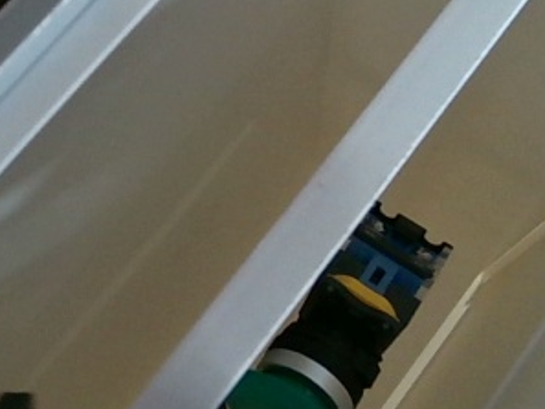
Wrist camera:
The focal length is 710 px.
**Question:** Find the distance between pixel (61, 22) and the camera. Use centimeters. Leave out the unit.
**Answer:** 14.9

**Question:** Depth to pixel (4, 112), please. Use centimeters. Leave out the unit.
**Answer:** 14.8

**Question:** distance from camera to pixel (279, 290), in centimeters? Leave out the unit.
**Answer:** 12.6

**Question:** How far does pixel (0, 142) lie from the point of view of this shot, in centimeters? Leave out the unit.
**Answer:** 14.8

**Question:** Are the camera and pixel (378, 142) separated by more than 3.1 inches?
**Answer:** yep

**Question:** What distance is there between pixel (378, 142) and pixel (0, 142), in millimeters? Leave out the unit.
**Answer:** 79

